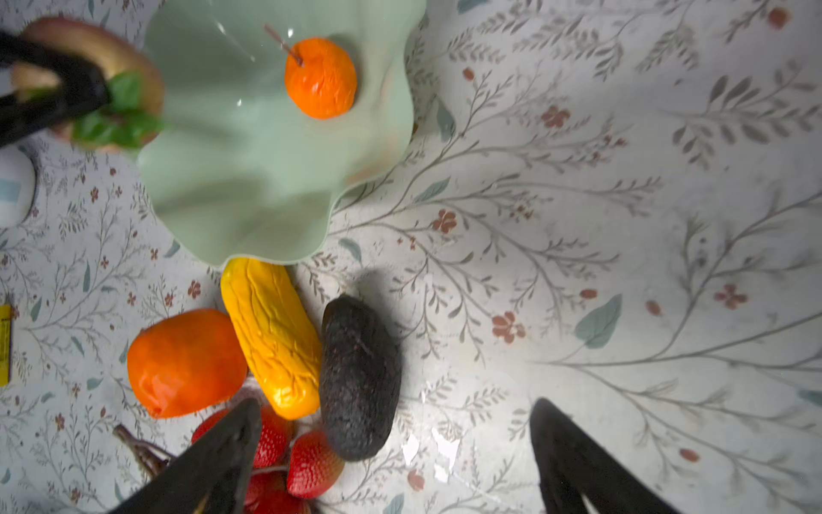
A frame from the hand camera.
Looking at the image, is the ridged yellow fruit situated on the gripper's left or right?
left

How far does the hand need to go straight ahead to be even with the small orange at (321, 82) (centimetres)? Number only.
15.9

To aim at the strawberry at (315, 470), where should the TCP go, across and up or down (centimetres)? Number only. Positive means right and up.
(-5.1, -11.3)

